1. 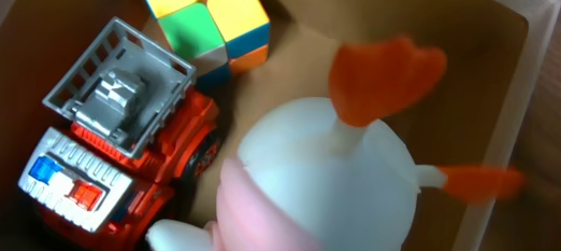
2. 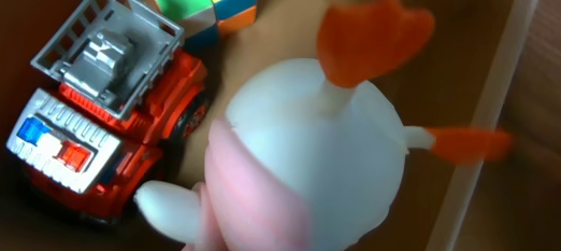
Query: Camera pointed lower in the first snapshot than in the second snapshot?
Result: No.
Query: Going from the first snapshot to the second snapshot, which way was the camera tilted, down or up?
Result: Down.
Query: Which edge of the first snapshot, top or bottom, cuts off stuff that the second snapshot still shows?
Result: Bottom.
